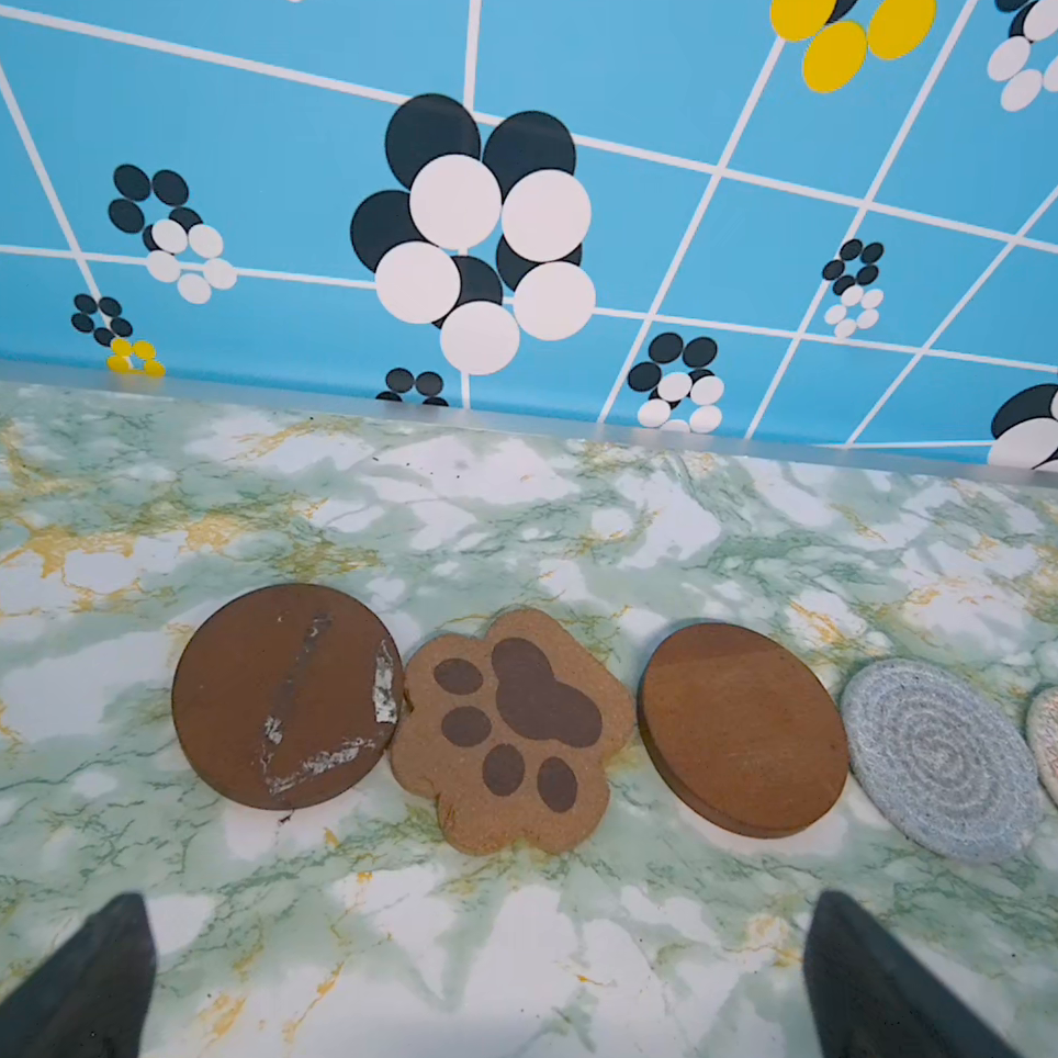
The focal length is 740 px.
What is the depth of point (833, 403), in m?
0.571
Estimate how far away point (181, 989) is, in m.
0.294
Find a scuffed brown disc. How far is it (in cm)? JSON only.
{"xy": [286, 679], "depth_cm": 37.0}
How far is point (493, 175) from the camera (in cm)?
44.3
